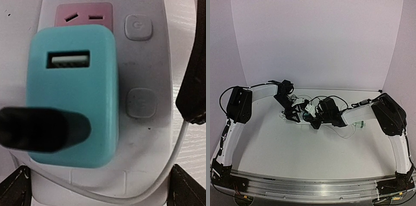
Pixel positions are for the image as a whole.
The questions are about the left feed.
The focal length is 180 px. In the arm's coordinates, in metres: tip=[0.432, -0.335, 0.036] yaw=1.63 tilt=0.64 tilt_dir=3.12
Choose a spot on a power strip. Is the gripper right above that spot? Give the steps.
Power strip: pixel (155, 65)
Where the gripper would land: (98, 177)
Gap right in the picture ≈ 0.030 m
Gap up in the picture ≈ 0.061 m
Picture right, in the arm's axes = (cos(yaw), sin(yaw)) = (cos(1.63), sin(1.63)) = (-0.059, 0.998)
Picture up, in the arm's axes = (-sin(yaw), cos(yaw)) = (-0.998, -0.059)
Move = gap right × picture right + gap up × picture up = 0.030 × (-0.059, 0.998) + 0.061 × (-0.998, -0.059) = (-0.063, 0.026) m
New position = tip + move = (0.432, -0.335) + (-0.063, 0.026) = (0.369, -0.309) m
Distance to move = √((-0.063)² + 0.026²) = 0.068 m
Lined up (within 0.02 m)? 0.068 ≥ 0.02, so no
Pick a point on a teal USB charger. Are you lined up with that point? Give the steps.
Teal USB charger: pixel (75, 87)
Where the gripper would land: (98, 177)
Gap right in the picture ≈ -0.009 m
Gap up in the picture ≈ 0.042 m
Picture right, in the arm's axes = (cos(yaw), sin(yaw)) = (cos(1.63), sin(1.63)) = (-0.059, 0.998)
Picture up, in the arm's axes = (-sin(yaw), cos(yaw)) = (-0.998, -0.059)
Move = gap right × picture right + gap up × picture up = -0.009 × (-0.059, 0.998) + 0.042 × (-0.998, -0.059) = (-0.041, -0.011) m
New position = tip + move = (0.432, -0.335) + (-0.041, -0.011) = (0.391, -0.346) m
Distance to move = √((-0.041)² + (-0.011)²) = 0.042 m
Lined up (within 0.02 m)? 0.042 ≥ 0.02, so no
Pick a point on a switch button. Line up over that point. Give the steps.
Switch button: pixel (139, 29)
Where the gripper would land: (98, 177)
Gap right in the picture ≈ 0.023 m
Gap up in the picture ≈ 0.083 m
Picture right, in the arm's axes = (cos(yaw), sin(yaw)) = (cos(1.63), sin(1.63)) = (-0.059, 0.998)
Picture up, in the arm's axes = (-sin(yaw), cos(yaw)) = (-0.998, -0.059)
Move = gap right × picture right + gap up × picture up = 0.023 × (-0.059, 0.998) + 0.083 × (-0.998, -0.059) = (-0.084, 0.018) m
New position = tip + move = (0.432, -0.335) + (-0.084, 0.018) = (0.348, -0.317) m
Distance to move = √((-0.084)² + 0.018²) = 0.086 m
Lined up already (within 0.02 m)? 0.086 ≥ 0.02, so no
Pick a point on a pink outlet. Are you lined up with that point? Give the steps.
Pink outlet: pixel (84, 14)
Where the gripper would land: (98, 177)
Gap right in the picture ≈ -0.009 m
Gap up in the picture ≈ 0.093 m
Picture right, in the arm's axes = (cos(yaw), sin(yaw)) = (cos(1.63), sin(1.63)) = (-0.059, 0.998)
Picture up, in the arm's axes = (-sin(yaw), cos(yaw)) = (-0.998, -0.059)
Move = gap right × picture right + gap up × picture up = -0.009 × (-0.059, 0.998) + 0.093 × (-0.998, -0.059) = (-0.092, -0.014) m
New position = tip + move = (0.432, -0.335) + (-0.092, -0.014) = (0.340, -0.349) m
Distance to move = √((-0.092)² + (-0.014)²) = 0.093 m
Lined up (within 0.02 m)? 0.093 ≥ 0.02, so no
